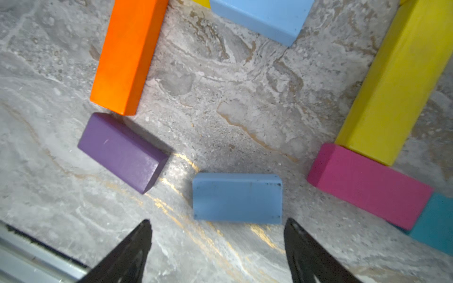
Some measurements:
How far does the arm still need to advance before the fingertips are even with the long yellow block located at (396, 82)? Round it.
Along the gripper's pointing direction, the long yellow block located at (396, 82) lies ahead of the fingertips by 3 cm.

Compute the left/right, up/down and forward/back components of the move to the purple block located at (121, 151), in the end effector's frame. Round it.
Using the gripper's own axes, the move from the fingertips to the purple block located at (121, 151) is 7 cm to the left, 3 cm up and 3 cm forward.

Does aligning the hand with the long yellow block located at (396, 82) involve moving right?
Yep

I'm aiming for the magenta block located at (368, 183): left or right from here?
In this image, the magenta block located at (368, 183) sits on the gripper's right.

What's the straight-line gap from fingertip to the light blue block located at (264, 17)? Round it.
The light blue block located at (264, 17) is located 12 cm from the end effector's fingertips.

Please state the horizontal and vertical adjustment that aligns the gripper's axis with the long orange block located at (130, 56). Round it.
To line the gripper up with the long orange block located at (130, 56) in its own frame, it should move 6 cm to the left and 9 cm up.

